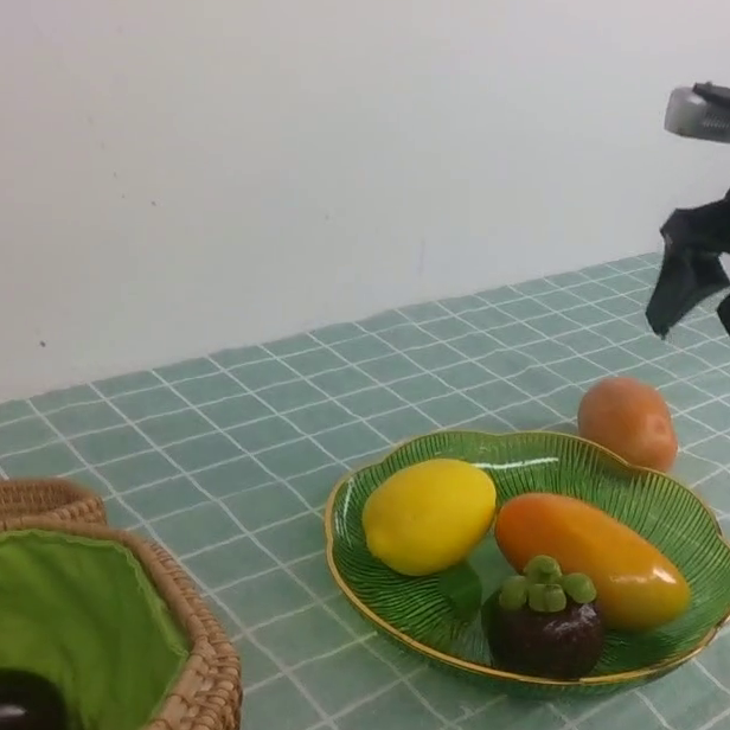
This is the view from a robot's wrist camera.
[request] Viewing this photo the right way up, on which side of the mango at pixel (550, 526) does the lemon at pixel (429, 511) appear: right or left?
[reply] left
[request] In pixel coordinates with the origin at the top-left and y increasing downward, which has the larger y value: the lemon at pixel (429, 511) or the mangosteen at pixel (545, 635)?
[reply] the mangosteen
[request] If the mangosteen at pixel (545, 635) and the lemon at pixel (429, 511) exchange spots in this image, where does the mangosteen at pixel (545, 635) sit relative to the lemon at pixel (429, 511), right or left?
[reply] left
